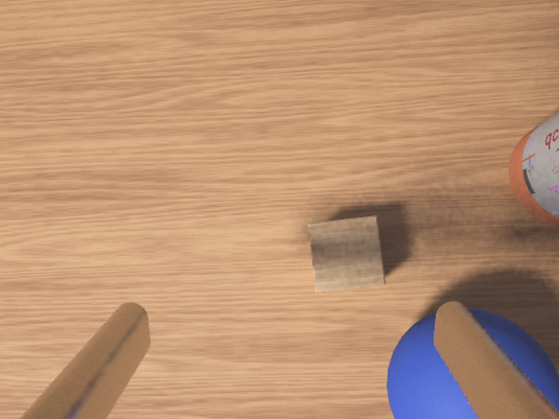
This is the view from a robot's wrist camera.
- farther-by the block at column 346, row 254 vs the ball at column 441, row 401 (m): 0.041
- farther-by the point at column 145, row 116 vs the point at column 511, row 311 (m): 0.039
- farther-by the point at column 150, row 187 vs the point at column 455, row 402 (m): 0.092
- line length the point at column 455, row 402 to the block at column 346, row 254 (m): 0.071
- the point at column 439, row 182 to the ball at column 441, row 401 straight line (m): 0.111
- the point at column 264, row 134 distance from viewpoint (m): 0.225
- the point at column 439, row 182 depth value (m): 0.210
